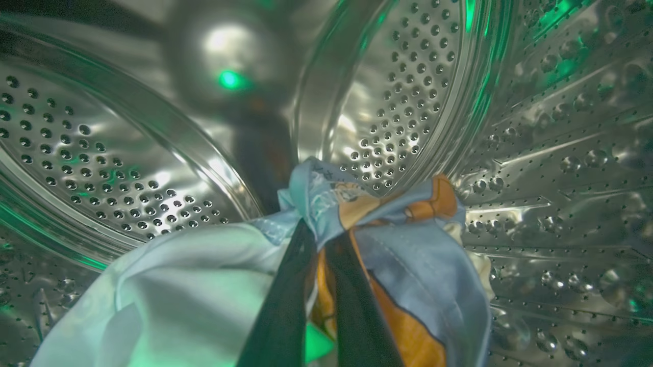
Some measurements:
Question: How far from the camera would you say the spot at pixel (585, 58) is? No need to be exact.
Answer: around 7 inches

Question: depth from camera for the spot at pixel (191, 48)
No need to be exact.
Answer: around 8 inches

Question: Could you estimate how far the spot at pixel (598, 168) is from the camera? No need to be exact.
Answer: around 6 inches

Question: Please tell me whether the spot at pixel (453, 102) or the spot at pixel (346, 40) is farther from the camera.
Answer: the spot at pixel (453, 102)

